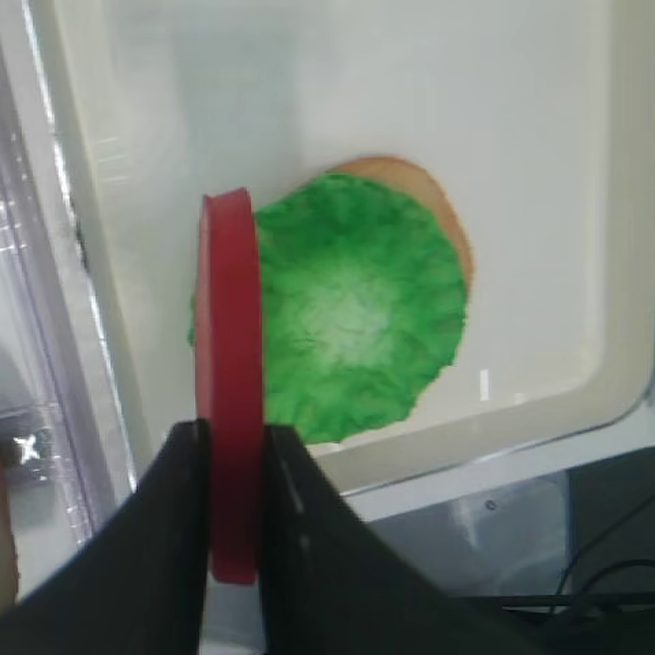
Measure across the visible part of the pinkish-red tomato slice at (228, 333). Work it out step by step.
Physical size ≈ 6.7 cm
Opposite edges: (226, 194), (232, 583)
Size in the image = √((232 - 226)² + (583 - 194)²) = 389 px
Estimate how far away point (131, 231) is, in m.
0.282
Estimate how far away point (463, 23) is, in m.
0.281
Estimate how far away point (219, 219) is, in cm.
11.7
